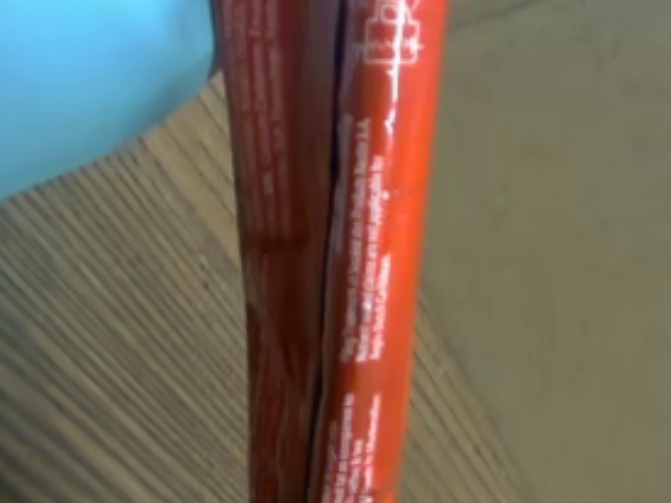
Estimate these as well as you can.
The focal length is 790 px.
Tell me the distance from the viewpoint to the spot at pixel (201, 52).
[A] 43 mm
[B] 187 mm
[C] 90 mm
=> C
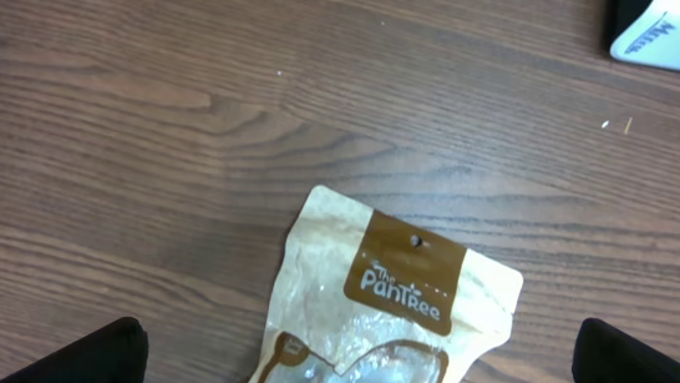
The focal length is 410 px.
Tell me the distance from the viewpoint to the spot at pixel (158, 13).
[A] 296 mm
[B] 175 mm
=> A
